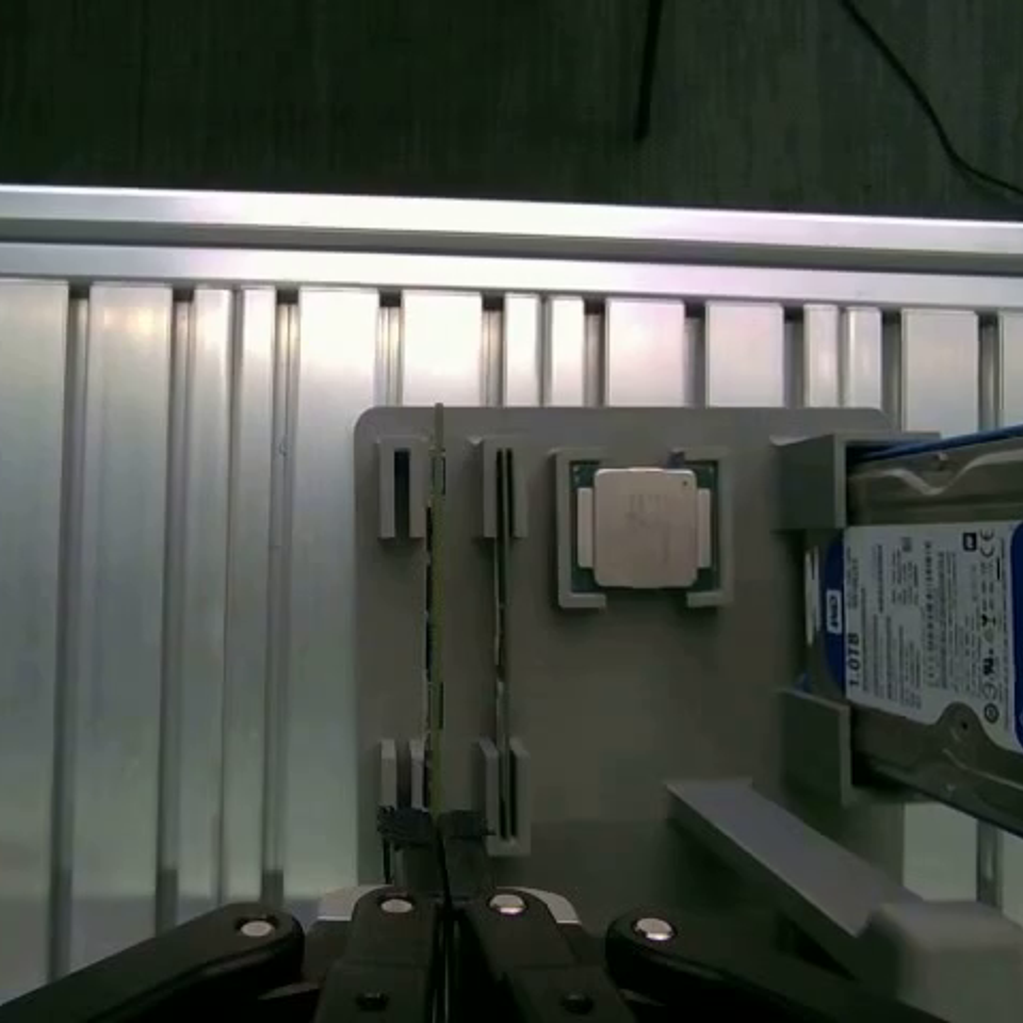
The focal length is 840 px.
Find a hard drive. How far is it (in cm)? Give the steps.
Position in the image: (945, 587)
Opposite edges: (942, 442), (942, 800)
Apparent size = 800 − 442 = 358 px
Actual size ≈ 10.2 cm
Depth = focal length × actual size ÷ apparent size = 840 × 10.2 ÷ 358 = 23.9 cm
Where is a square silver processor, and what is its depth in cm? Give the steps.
Position in the image: (642, 506)
Opposite edges: (645, 469), (645, 587)
Apparent size = 587 − 469 = 118 px
Actual size ≈ 4.2 cm
Depth = focal length × actual size ÷ apparent size = 840 × 4.2 ÷ 118 = 29.9 cm
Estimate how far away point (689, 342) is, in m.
0.328
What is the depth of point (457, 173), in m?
1.178
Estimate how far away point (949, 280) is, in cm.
33.0
